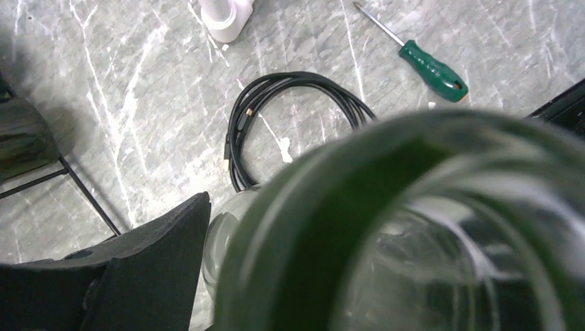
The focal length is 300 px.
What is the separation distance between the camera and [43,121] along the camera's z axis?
0.28m

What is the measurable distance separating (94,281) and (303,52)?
31.7 centimetres

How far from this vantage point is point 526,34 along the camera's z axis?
34.5 centimetres

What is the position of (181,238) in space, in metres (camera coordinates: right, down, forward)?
(-0.040, 0.026, 0.109)

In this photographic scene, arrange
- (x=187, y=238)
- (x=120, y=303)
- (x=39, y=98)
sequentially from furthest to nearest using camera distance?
(x=39, y=98) → (x=187, y=238) → (x=120, y=303)

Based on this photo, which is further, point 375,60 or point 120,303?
point 375,60

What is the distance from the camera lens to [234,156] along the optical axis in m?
0.31

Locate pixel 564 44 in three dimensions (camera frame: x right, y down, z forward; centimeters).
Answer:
(32.1, -14.5, 34.7)

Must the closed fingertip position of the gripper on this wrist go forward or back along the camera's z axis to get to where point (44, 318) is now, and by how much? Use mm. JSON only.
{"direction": "back", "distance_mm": 96}

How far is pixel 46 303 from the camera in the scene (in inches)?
2.03

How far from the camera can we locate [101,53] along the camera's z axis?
0.33 m

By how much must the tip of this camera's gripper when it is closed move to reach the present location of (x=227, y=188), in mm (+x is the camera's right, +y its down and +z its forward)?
(-66, 6, 185)

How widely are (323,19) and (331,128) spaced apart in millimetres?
123

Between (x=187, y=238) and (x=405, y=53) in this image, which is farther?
(x=405, y=53)

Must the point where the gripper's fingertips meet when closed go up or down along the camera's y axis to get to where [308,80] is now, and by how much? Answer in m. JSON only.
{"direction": "up", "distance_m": 0.112}

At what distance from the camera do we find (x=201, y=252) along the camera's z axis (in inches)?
5.29

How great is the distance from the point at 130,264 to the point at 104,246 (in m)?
0.02

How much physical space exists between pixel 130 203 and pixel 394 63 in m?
0.34

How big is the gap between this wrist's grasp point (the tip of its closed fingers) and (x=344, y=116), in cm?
21.3

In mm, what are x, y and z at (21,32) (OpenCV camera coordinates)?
(-294, -147, 321)

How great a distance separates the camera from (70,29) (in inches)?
12.73

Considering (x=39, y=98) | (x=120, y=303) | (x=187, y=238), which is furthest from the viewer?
(x=39, y=98)

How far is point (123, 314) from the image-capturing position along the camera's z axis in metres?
0.07

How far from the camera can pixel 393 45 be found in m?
0.34

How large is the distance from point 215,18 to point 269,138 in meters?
0.13

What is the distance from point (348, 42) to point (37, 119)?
32.4cm
